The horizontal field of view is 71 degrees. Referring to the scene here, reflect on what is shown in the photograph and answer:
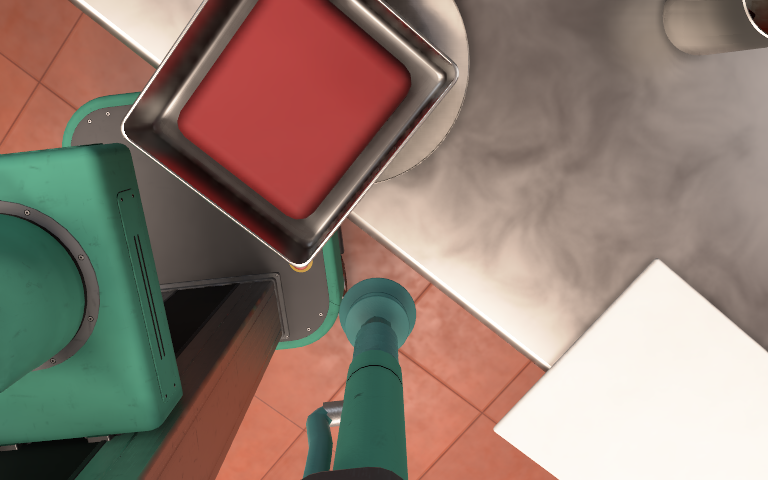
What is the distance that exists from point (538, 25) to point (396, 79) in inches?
5.14

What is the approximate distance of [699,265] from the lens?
45.7 centimetres

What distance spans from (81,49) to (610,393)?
1297 millimetres

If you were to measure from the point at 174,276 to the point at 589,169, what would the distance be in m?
0.88

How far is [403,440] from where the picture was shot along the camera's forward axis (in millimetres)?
134

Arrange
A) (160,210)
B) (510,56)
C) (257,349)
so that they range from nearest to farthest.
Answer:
(510,56), (257,349), (160,210)

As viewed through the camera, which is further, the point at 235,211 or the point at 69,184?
the point at 69,184

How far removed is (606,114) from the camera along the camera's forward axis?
0.43 meters

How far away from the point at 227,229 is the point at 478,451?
36.20 inches

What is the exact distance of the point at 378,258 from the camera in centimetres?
133.8

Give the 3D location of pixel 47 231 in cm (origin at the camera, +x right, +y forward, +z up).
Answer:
(-31.7, 50.5, 0.8)

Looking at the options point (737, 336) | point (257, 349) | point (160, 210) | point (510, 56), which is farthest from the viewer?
point (160, 210)

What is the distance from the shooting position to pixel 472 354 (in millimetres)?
1397

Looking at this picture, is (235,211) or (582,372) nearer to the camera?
(235,211)

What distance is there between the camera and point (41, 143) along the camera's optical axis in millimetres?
1275

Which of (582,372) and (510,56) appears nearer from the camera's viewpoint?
(510,56)

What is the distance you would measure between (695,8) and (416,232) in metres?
0.25

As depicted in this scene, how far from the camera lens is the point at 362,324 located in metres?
0.21

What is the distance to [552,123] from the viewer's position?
1.411 feet

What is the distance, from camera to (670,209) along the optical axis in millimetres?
446

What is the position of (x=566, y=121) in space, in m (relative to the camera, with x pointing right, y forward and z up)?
(0.146, 0.430, 0.095)

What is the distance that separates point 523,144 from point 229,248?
2.500 ft

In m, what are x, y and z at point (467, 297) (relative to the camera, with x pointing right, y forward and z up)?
(0.072, 0.465, -0.050)
